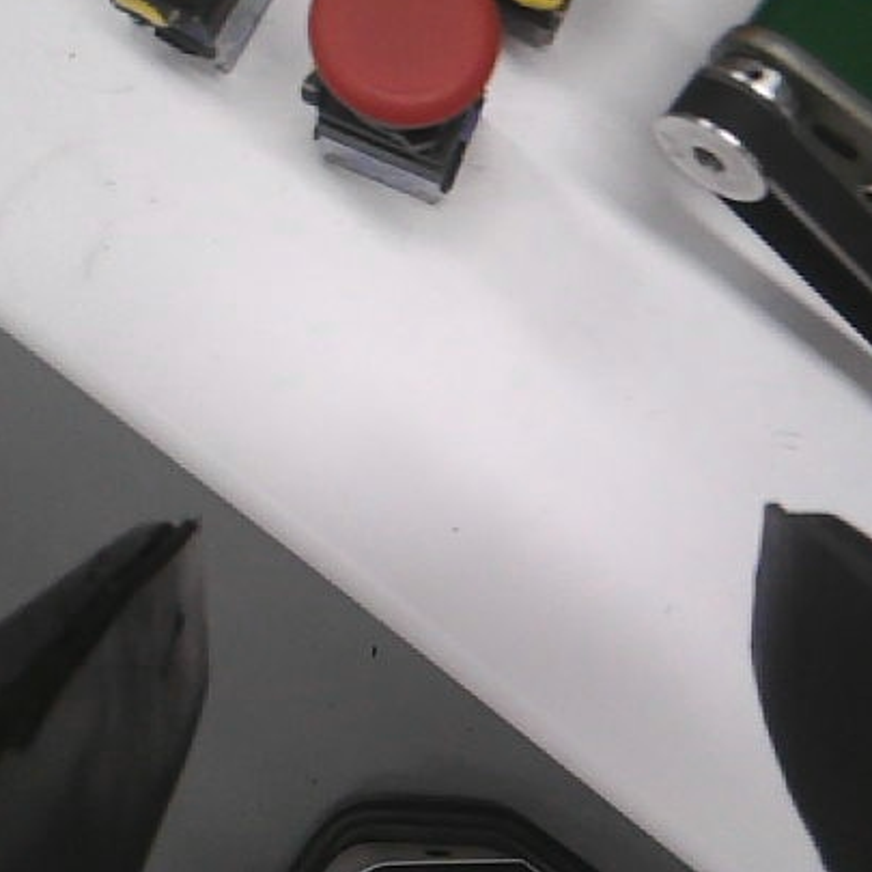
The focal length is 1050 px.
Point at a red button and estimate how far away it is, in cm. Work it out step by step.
Pixel: (403, 13)
Edges: (312, 1), (494, 62)
Size in pixels = √((494 - 312)² + (62 - 1)²) = 192 px
True size ≈ 3.8 cm
Depth = focal length · true size / size in pixels = 1050 · 3.8 / 192 = 20.8 cm
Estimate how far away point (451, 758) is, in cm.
96.0
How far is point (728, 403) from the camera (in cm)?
28.2
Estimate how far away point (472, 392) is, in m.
0.277
